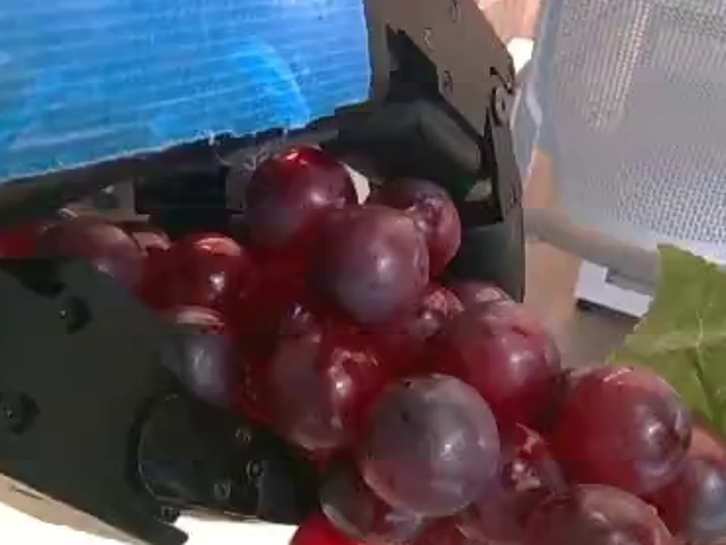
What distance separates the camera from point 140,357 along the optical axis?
0.097 m

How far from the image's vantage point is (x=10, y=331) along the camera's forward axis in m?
0.082

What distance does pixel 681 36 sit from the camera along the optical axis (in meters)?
0.912

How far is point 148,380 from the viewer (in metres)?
0.098

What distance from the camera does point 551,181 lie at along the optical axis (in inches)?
42.49

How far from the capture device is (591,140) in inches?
40.20

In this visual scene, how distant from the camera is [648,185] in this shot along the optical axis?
1.034m

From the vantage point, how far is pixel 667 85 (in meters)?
0.949

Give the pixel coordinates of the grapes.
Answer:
[443,449]
